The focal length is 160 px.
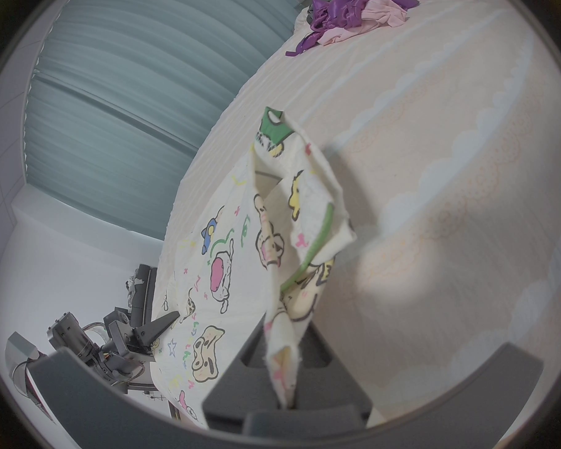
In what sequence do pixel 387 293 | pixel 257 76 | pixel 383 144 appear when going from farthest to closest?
pixel 257 76 → pixel 383 144 → pixel 387 293

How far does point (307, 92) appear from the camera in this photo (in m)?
0.182

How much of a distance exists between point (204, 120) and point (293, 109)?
1.417m

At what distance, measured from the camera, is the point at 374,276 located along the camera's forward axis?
70mm

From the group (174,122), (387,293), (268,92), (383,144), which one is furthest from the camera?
(174,122)

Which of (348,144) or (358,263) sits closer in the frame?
(358,263)

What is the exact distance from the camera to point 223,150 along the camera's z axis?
39.3cm

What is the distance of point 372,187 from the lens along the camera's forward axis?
0.086m

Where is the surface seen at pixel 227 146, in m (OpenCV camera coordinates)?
(-0.136, -0.200, 0.378)

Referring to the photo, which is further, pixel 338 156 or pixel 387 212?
pixel 338 156

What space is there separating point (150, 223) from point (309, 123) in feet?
8.028

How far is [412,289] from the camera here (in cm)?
5.5

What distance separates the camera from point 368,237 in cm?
7.9

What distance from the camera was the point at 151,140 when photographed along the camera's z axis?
113.6 centimetres

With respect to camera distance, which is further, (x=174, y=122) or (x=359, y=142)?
(x=174, y=122)

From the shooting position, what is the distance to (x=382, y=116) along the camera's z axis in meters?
0.093

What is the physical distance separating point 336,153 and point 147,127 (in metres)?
1.745

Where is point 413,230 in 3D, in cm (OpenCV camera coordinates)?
(6.4, 0.3, 6.3)

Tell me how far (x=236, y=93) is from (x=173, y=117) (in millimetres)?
581

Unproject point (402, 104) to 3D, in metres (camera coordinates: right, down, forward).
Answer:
(0.090, -0.088, 0.082)

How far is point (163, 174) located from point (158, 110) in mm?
652

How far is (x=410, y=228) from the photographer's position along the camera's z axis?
64 millimetres

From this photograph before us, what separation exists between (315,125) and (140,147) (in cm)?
180.9
